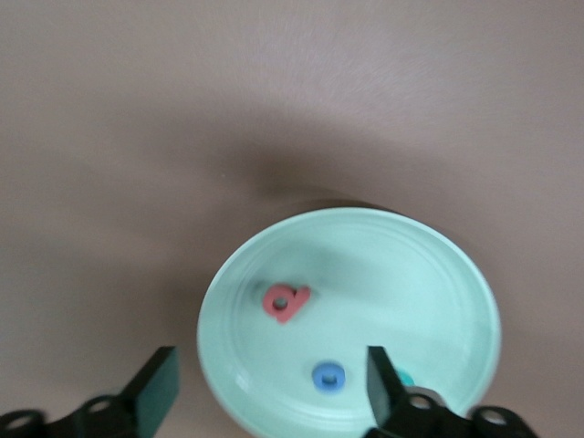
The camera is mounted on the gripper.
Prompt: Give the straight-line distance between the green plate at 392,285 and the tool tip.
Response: 10.8 centimeters

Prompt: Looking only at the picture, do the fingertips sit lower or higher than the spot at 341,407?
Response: higher

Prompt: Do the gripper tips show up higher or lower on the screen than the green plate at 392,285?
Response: lower

